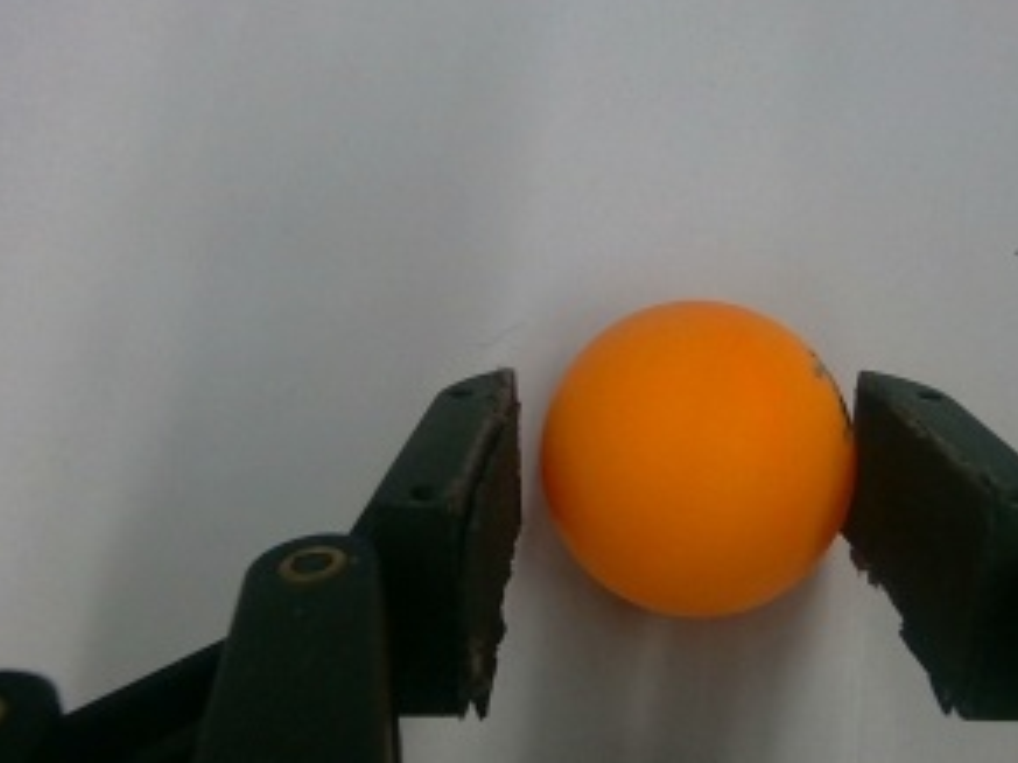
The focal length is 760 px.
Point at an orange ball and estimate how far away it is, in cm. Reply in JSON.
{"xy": [697, 449], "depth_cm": 7.6}
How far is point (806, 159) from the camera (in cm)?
13.7
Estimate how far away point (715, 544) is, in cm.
8.9
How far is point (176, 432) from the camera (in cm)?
13.1
